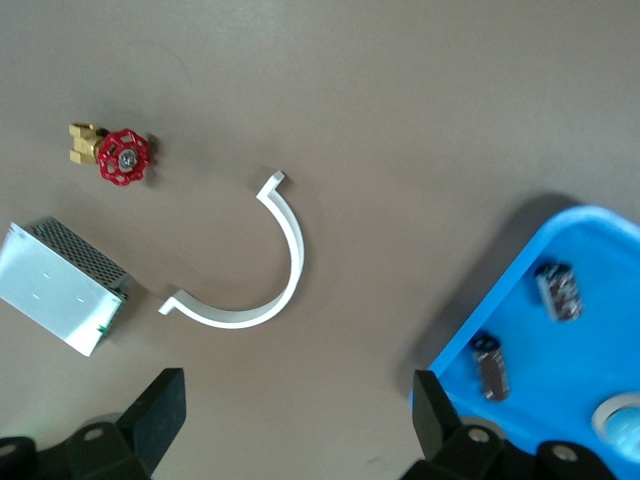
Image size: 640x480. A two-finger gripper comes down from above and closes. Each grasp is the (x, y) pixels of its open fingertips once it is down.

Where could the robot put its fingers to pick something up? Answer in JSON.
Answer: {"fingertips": [[524, 294], [582, 276]]}

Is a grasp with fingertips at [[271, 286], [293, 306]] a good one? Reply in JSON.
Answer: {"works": true}

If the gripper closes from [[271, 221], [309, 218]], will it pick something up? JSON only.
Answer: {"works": false, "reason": "off_balance"}

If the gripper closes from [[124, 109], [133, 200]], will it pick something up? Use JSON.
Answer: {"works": true}

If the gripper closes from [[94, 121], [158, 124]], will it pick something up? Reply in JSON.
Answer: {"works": false, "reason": "slips"}

